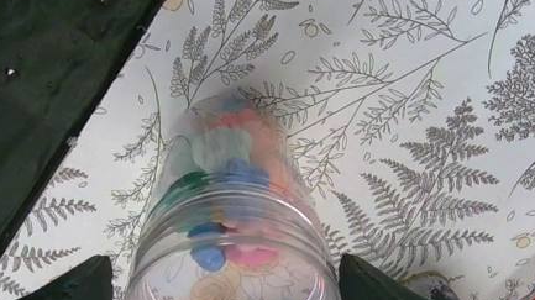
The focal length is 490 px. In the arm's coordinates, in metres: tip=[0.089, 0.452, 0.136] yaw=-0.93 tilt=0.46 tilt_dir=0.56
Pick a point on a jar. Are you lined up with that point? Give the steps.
Jar: pixel (234, 290)
Going straight down, the gripper lands at: (225, 260)
Gap right in the picture ≈ 0.003 m
Gap up in the picture ≈ -0.012 m
Picture right, in the arm's axes = (cos(yaw), sin(yaw)) = (cos(-0.93), sin(-0.93)) = (0.598, -0.802)
Picture up, in the arm's axes = (-sin(yaw), cos(yaw)) = (0.802, 0.598)
Move = gap right * picture right + gap up * picture up = 0.003 * (0.598, -0.802) + (-0.012) * (0.802, 0.598) = (-0.008, -0.010) m
New position = tip + move = (0.089, 0.452) + (-0.008, -0.010) = (0.081, 0.442) m
Distance to move = sqrt((-0.008)^2 + (-0.010)^2) = 0.013 m
Lined up (within 0.02 m)? 0.013 < 0.02, so yes
